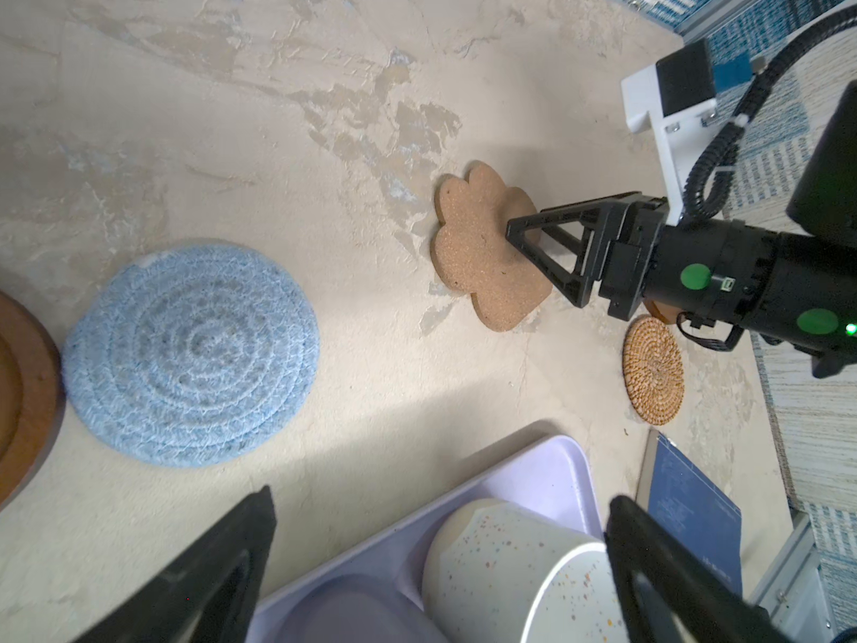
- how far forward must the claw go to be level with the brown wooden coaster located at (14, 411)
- 2.1 inches
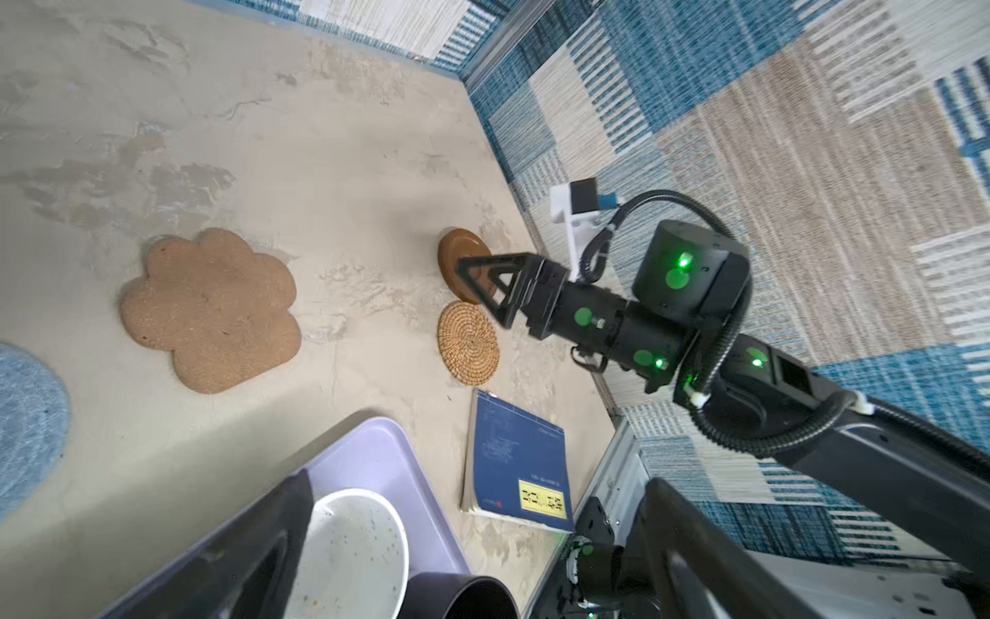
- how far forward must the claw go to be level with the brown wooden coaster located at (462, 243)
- 16.9 inches
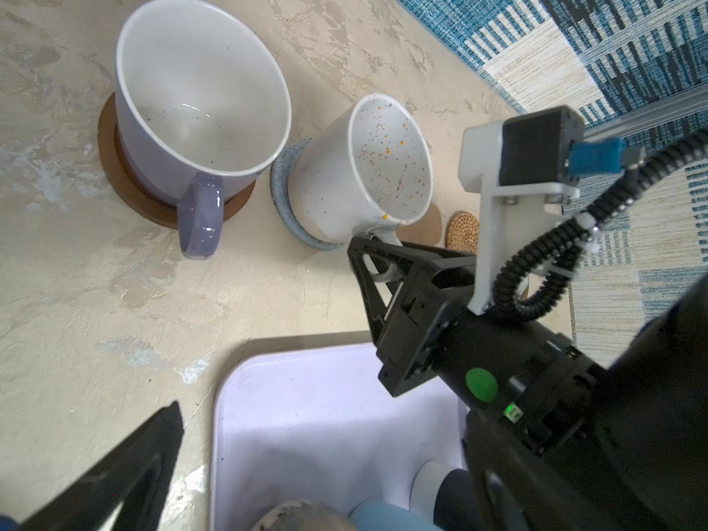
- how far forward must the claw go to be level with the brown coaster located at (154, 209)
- 5.4 inches
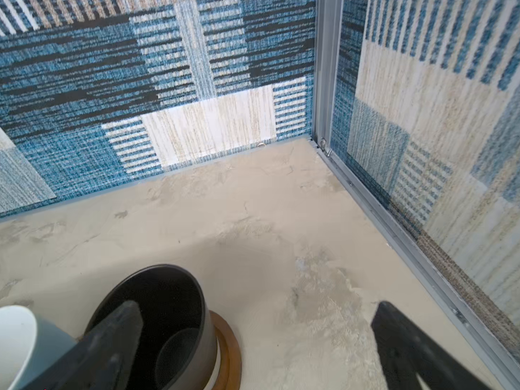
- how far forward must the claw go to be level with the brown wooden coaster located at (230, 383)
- 2.4 inches
